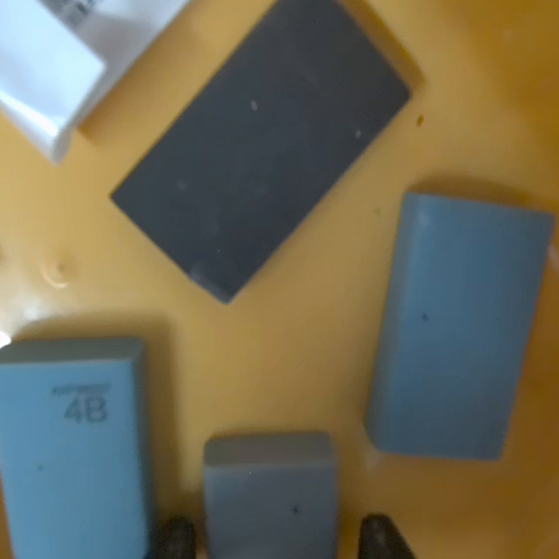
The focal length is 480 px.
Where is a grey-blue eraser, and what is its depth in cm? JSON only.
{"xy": [269, 555], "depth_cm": 8.8}
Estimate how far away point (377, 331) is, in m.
0.094
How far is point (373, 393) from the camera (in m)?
0.092
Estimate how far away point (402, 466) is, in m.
0.097
